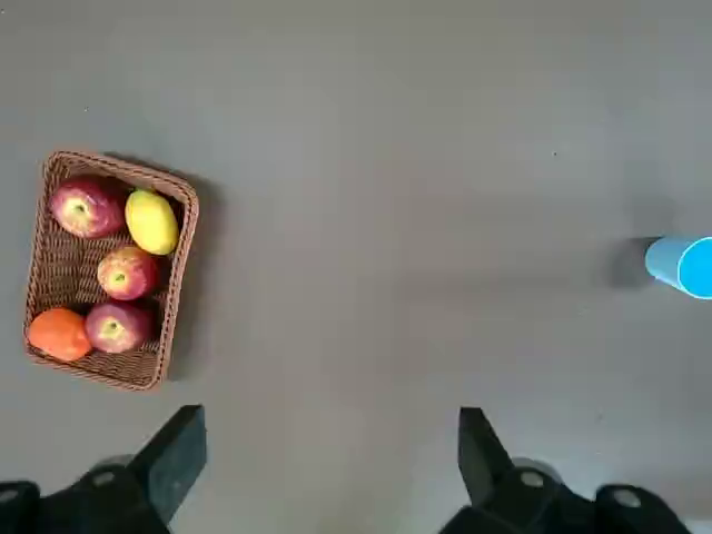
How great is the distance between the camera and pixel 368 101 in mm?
561

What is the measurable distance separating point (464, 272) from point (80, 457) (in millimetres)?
660

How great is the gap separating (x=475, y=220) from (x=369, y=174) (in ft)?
0.52

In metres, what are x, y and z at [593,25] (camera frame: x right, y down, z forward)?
(0.296, -0.312, 0.536)

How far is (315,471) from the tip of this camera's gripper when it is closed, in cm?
58.3

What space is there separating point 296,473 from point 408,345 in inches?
10.81

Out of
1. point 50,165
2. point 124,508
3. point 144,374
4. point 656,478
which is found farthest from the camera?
point 656,478

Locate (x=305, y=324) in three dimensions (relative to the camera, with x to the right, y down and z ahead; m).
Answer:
(-0.076, 0.074, 0.625)

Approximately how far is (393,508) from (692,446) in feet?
1.54

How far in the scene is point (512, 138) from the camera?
1.858ft

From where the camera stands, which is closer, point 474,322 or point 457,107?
point 457,107

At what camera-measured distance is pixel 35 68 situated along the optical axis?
559 millimetres

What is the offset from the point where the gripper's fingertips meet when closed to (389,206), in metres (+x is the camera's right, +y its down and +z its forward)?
(0.052, -0.142, 0.432)

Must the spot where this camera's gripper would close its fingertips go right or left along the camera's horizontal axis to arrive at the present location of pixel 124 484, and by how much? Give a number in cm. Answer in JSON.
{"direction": "left", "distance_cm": 4.4}

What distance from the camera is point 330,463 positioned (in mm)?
671

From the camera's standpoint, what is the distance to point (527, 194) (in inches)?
22.87

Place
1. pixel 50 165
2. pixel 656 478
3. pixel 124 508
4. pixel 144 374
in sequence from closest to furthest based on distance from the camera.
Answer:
pixel 124 508
pixel 50 165
pixel 144 374
pixel 656 478

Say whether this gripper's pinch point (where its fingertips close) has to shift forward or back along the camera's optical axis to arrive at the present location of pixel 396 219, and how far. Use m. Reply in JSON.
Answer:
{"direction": "forward", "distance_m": 0.436}

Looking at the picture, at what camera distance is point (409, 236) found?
0.60 meters

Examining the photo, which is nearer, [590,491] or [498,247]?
[498,247]

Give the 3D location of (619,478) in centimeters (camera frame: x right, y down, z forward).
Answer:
(40.7, 32.1, 66.7)

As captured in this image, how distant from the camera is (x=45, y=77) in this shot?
22.10 inches

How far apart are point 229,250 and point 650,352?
62.3 cm

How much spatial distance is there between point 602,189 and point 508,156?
136 millimetres

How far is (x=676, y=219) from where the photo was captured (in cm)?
58.3

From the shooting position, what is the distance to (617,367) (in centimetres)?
62.9
